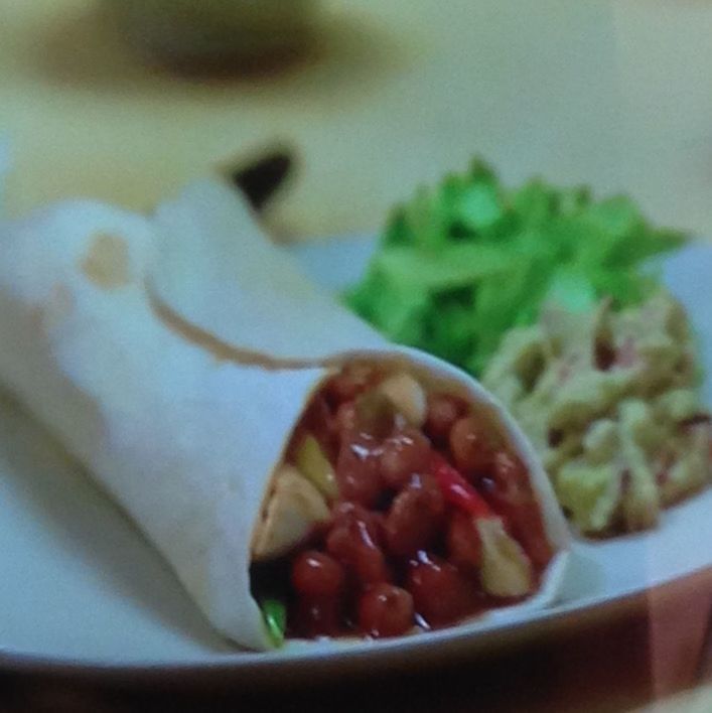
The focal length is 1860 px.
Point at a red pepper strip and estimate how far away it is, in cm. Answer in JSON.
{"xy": [459, 489], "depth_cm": 38.9}
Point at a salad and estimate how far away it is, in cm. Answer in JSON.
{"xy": [500, 261], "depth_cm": 46.5}
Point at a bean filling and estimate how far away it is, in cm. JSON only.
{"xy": [401, 513], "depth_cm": 38.2}
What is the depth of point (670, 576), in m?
0.368
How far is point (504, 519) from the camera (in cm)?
39.2
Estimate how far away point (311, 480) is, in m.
0.392
